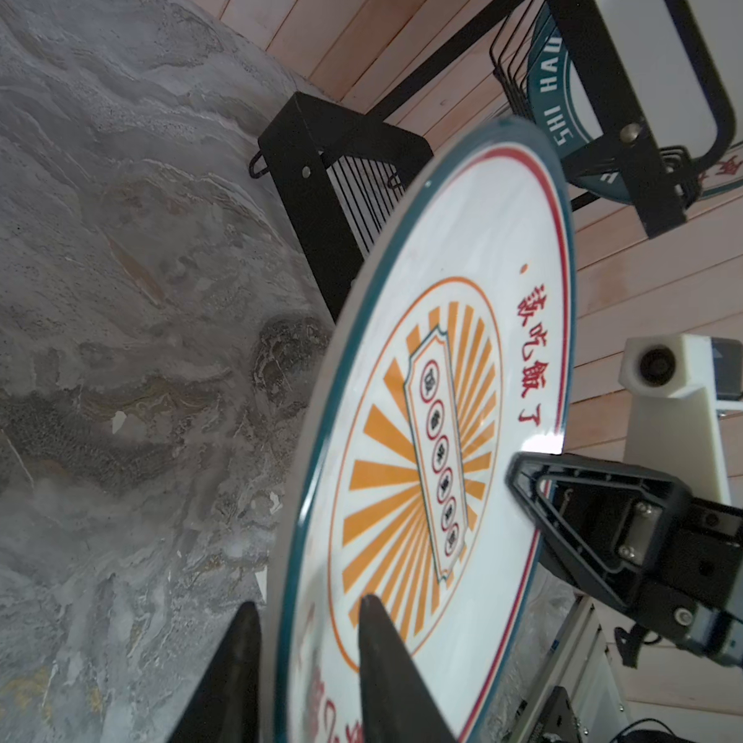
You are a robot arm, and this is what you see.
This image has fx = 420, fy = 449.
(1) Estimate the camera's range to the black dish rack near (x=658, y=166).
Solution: About 8.6 inches.
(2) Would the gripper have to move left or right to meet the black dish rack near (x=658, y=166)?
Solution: Right.
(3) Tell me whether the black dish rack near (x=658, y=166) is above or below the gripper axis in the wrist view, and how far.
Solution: 3.4 inches up.
